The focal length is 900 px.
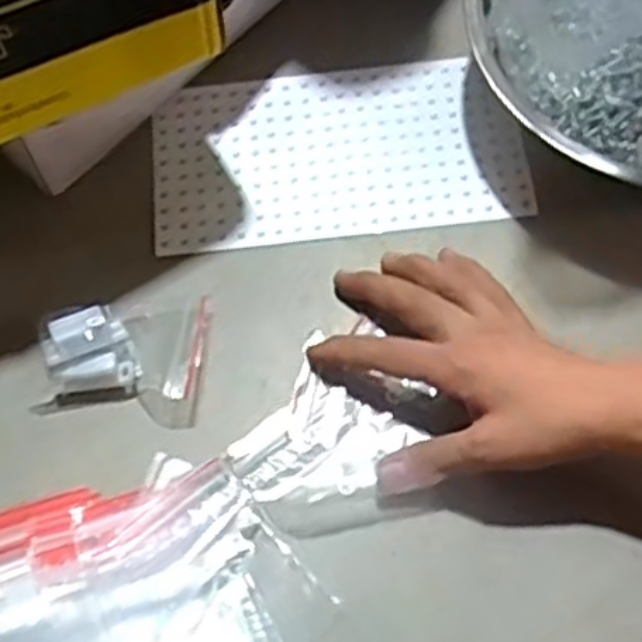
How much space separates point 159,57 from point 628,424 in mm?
292

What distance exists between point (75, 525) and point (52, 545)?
14mm

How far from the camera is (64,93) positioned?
0.446 metres

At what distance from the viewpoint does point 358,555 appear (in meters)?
0.468

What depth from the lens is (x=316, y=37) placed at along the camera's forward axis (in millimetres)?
661

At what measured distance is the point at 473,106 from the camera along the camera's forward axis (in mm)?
585

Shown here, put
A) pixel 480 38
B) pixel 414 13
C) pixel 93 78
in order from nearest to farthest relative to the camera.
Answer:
pixel 93 78
pixel 480 38
pixel 414 13

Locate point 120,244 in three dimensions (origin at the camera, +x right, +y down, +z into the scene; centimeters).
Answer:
(-12.1, -4.6, 55.1)

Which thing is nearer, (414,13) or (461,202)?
(461,202)

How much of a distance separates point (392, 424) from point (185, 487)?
0.380 ft

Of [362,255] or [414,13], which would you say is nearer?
[362,255]

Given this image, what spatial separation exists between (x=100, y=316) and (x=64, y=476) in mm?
89

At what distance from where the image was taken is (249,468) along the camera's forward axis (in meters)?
0.485

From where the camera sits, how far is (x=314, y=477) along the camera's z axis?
0.482 metres

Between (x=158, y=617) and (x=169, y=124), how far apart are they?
12.17 inches

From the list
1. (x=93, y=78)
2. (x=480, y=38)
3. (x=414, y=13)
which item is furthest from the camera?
(x=414, y=13)

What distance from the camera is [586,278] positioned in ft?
1.738

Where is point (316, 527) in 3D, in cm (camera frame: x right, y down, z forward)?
(-0.3, 10.9, 47.3)

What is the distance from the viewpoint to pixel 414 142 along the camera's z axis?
0.575m

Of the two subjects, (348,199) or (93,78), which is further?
(348,199)

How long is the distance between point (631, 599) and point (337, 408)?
0.182 meters

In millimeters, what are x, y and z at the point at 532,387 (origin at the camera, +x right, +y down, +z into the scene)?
(101, 32, 428)

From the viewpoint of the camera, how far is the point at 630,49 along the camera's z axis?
0.503 m
